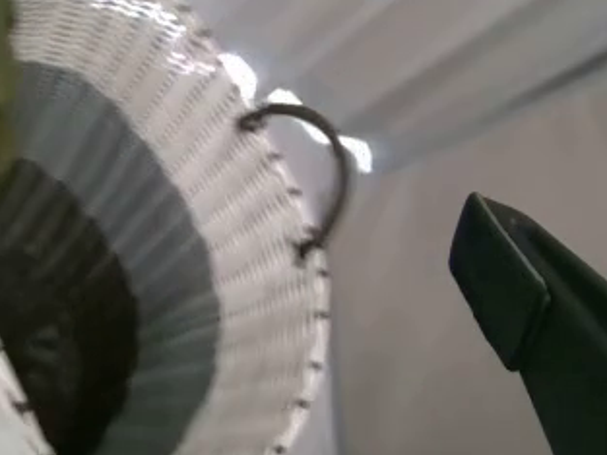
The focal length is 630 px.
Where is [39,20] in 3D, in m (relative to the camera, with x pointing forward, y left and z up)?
(0.581, 0.255, 0.204)

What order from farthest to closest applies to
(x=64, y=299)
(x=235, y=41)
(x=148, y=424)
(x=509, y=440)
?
1. (x=235, y=41)
2. (x=509, y=440)
3. (x=64, y=299)
4. (x=148, y=424)

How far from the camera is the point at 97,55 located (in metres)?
0.655

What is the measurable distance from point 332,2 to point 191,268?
72.5 centimetres

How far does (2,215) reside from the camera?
788 mm

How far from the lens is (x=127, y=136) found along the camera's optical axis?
69.8 centimetres

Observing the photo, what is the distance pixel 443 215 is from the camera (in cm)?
129.5

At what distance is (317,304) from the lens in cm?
55.7

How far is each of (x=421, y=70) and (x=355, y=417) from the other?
71.4cm

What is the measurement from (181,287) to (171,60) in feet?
0.830

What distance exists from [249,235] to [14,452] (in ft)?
1.075

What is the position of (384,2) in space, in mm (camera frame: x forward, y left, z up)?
(1221, -143, 416)

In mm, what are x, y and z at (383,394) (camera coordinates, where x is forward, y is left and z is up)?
(1207, -139, -304)

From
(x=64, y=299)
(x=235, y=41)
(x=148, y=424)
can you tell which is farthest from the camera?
(x=235, y=41)

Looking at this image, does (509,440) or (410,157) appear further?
(410,157)

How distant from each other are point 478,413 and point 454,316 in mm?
175

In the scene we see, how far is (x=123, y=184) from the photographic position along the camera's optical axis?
2.386 ft

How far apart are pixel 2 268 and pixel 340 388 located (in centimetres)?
71.2

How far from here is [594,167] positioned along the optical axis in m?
1.129

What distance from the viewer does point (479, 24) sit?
128.1 centimetres

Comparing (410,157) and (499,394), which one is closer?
(499,394)

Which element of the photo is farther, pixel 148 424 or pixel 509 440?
pixel 509 440

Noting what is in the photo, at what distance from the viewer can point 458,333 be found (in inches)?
45.81
